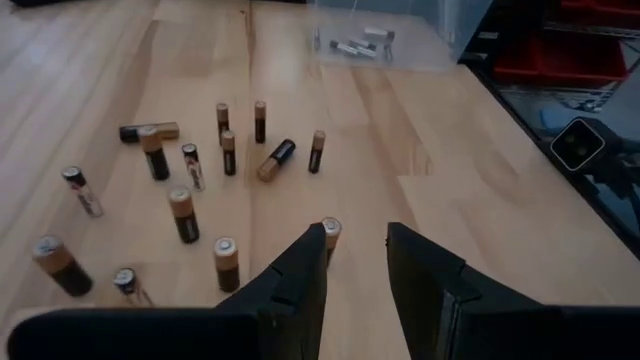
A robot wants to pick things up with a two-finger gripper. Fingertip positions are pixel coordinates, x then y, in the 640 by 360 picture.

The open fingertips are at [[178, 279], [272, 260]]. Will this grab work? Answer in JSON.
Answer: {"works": true}

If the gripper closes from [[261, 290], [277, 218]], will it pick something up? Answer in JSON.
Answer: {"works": false, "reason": "slips"}

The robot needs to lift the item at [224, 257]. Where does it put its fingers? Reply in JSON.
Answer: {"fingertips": [[198, 277], [255, 265]]}

